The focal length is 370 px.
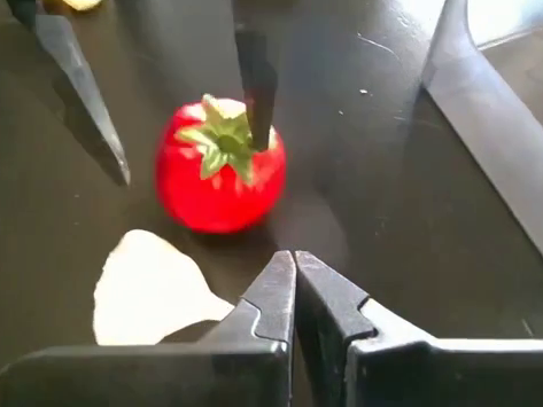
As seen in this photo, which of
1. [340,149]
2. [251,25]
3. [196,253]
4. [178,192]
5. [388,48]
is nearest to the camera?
[251,25]

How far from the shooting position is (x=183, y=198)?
0.598ft

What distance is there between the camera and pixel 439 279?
0.208m

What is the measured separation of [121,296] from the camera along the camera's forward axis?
16.8cm

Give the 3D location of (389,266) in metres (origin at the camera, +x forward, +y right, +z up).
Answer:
(0.211, 0.067, -0.036)

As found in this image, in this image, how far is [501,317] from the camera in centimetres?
20.0

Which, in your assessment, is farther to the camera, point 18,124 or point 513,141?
point 18,124

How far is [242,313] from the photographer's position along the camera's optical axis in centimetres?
6.7

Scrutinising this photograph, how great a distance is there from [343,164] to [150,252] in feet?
0.423

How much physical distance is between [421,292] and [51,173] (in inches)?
9.43

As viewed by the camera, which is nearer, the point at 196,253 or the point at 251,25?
the point at 251,25

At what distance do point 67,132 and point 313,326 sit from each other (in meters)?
0.240

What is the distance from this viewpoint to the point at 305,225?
22.2 centimetres

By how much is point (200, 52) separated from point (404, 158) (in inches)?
6.55

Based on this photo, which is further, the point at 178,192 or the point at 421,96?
the point at 421,96

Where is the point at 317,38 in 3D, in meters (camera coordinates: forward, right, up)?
(0.279, 0.034, 0.124)

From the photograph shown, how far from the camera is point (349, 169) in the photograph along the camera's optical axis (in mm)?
235

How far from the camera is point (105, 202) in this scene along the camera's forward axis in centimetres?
22.9

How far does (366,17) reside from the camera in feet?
0.940

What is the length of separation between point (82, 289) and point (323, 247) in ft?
0.462

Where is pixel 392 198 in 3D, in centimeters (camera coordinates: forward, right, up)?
(22.7, 7.3, 0.3)

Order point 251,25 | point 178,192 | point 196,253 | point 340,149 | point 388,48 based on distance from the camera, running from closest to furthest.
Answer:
1. point 251,25
2. point 178,192
3. point 196,253
4. point 340,149
5. point 388,48

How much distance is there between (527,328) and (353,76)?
0.614ft
